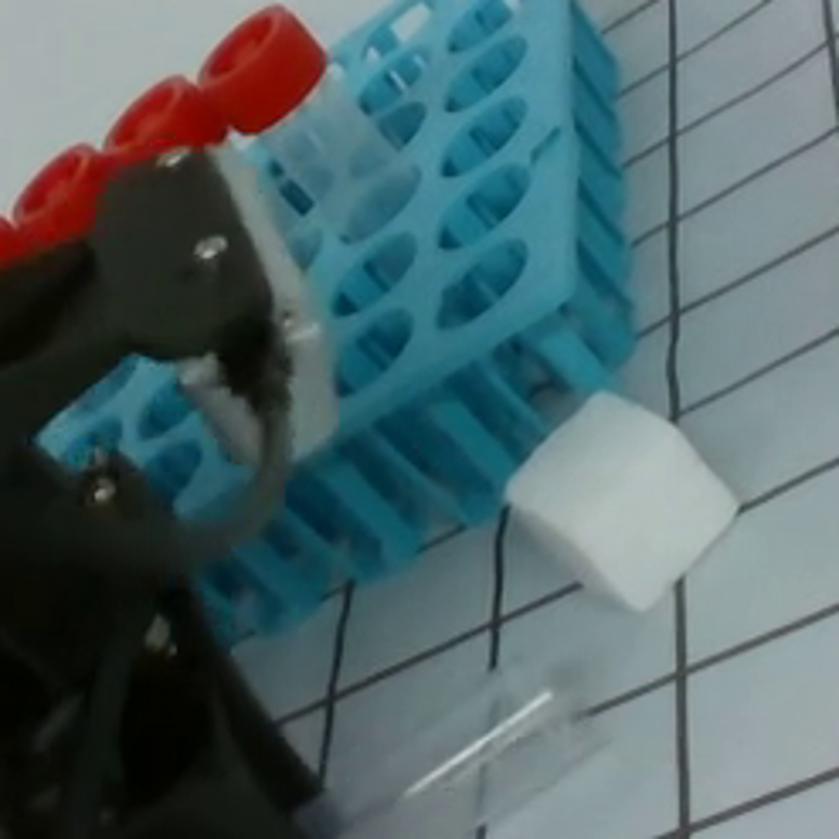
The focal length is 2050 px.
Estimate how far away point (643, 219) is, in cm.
51.6
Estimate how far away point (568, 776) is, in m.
0.399
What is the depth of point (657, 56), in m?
0.568
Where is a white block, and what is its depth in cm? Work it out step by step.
Location: (616, 497)
Edge pixels: (556, 432), (690, 566)
Size in pixels = √((690 - 556)² + (566 - 432)²) = 190 px
True size ≈ 3.9 cm
Distance = focal length · true size / size in pixels = 2050 · 3.9 / 190 = 42.1 cm
